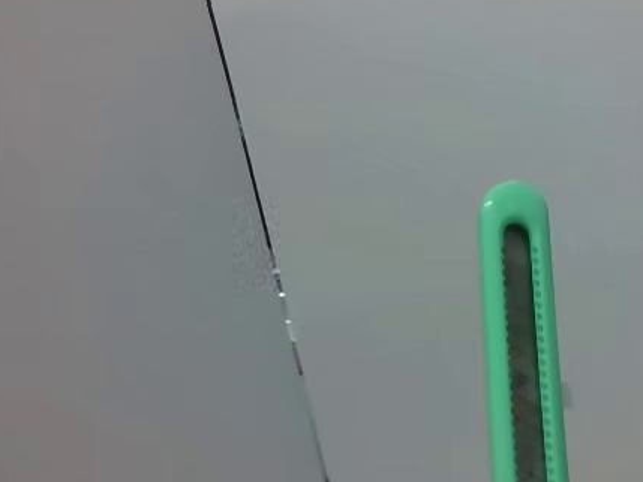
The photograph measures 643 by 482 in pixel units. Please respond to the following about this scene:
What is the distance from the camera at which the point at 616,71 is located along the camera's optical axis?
719 mm

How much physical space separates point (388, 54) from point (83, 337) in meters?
0.379

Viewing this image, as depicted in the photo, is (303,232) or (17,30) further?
(303,232)

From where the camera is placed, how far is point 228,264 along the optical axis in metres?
0.758

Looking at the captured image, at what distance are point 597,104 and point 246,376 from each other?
1.143ft

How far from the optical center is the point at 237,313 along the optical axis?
74.3 centimetres

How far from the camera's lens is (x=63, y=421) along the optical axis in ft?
1.766

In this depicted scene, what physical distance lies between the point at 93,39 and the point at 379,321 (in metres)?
0.320

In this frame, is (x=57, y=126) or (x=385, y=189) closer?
(x=57, y=126)

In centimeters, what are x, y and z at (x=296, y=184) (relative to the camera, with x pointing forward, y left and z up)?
(81.8, 2.3, 5.0)

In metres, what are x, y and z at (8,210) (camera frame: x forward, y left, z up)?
(0.560, 0.191, 0.019)

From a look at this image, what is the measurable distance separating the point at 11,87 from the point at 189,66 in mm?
236

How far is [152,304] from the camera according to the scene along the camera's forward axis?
65.0cm

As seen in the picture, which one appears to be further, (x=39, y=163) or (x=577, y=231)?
(x=577, y=231)

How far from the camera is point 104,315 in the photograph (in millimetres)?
601

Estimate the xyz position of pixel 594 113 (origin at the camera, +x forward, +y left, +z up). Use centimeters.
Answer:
(72.1, -21.3, 10.0)

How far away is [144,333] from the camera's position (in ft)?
2.069

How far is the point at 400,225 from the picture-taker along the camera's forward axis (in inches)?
30.36

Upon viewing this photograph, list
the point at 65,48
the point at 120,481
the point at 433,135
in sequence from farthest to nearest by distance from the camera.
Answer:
the point at 433,135 → the point at 65,48 → the point at 120,481

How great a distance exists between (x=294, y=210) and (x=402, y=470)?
0.804 ft

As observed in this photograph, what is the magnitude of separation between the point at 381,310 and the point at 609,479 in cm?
22.1

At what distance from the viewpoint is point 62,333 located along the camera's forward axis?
0.563 m

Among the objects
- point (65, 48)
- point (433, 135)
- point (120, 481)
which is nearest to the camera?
point (120, 481)
